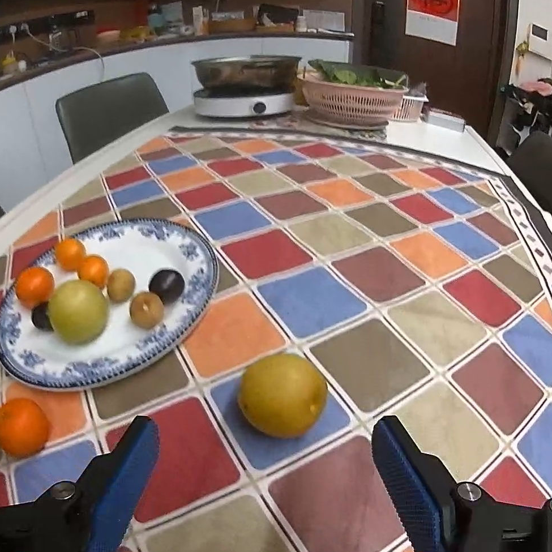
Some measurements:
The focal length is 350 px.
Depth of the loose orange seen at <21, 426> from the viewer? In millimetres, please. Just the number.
172

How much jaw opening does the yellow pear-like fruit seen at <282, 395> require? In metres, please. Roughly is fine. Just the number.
0.05

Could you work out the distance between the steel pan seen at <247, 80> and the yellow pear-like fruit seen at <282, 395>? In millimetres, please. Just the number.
722

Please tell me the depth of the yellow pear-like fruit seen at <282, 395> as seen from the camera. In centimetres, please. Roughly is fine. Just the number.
18

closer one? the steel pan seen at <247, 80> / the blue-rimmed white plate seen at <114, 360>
blue-rimmed white plate

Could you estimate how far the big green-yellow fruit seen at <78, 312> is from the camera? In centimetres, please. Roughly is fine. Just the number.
23

